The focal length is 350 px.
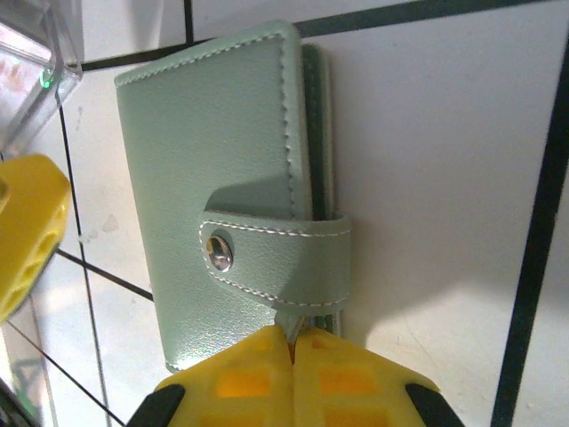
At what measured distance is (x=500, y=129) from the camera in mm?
68

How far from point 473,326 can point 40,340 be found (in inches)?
12.38

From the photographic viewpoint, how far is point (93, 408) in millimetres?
234

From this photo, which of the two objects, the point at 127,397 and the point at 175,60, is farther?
the point at 127,397

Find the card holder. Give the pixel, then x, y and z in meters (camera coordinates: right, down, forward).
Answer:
(213, 151), at (-0.018, -0.016, 0.088)

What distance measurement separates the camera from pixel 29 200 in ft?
0.37

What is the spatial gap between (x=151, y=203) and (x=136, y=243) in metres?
0.06

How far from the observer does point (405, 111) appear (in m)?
0.08

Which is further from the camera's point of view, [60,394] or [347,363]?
[60,394]

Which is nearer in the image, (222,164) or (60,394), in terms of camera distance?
(222,164)

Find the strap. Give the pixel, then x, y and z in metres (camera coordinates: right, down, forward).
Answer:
(276,258), at (-0.002, 0.009, 0.080)

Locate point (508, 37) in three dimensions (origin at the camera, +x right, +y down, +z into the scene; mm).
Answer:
(42, -33, 65)

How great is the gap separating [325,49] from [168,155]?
5.1 centimetres

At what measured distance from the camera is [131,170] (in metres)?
0.11

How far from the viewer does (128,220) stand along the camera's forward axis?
0.16 meters

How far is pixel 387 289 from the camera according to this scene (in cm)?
9.0

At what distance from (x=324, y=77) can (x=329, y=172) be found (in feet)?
0.07

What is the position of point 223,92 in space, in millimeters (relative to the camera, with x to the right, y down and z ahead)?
(-14, -29, 83)

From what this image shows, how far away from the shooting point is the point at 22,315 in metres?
0.29
